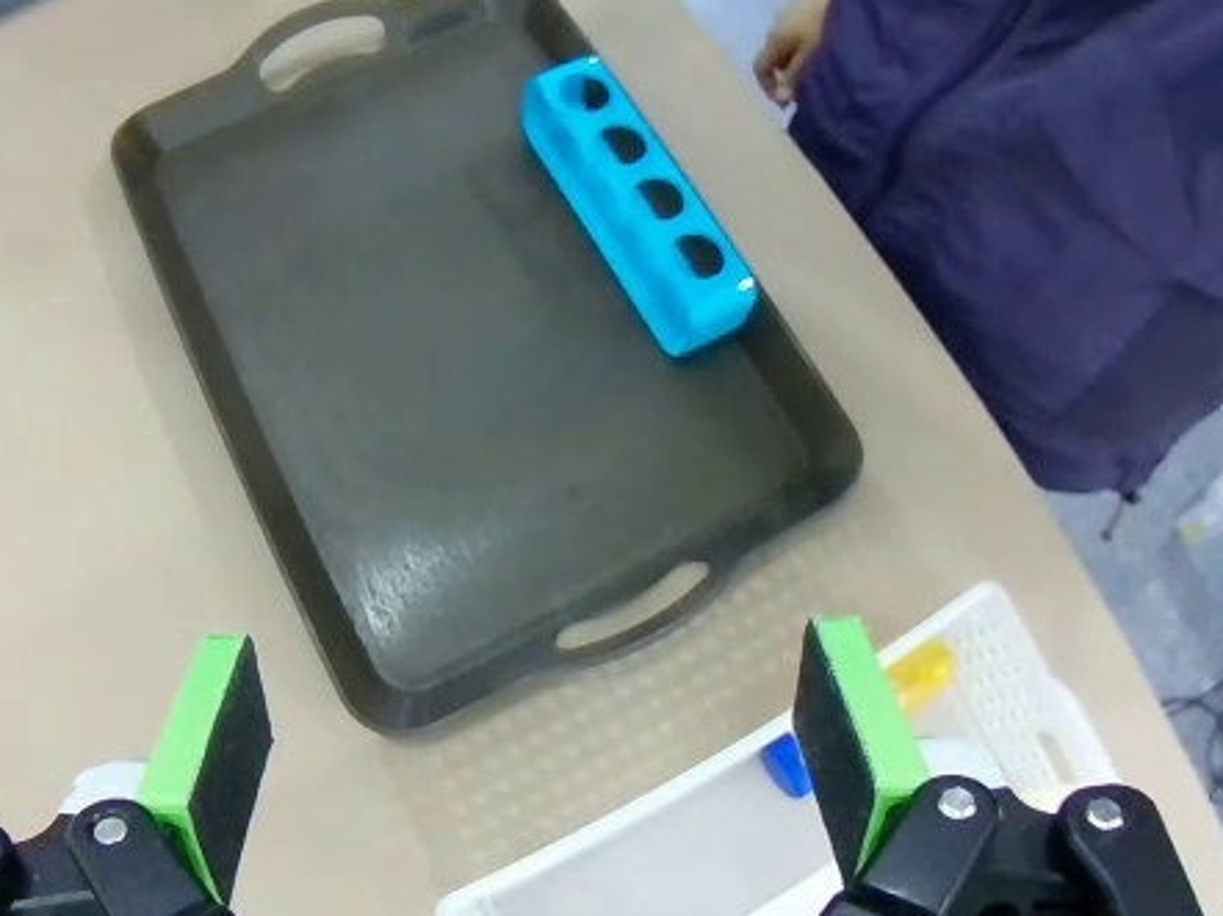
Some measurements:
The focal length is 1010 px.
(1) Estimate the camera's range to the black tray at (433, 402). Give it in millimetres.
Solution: 523 mm.
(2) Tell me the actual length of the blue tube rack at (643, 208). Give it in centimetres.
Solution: 17.4 cm.
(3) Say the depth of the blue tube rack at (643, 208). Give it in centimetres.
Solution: 51.1 cm.
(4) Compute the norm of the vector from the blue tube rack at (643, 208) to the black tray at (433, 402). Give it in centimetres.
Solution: 14.8 cm.
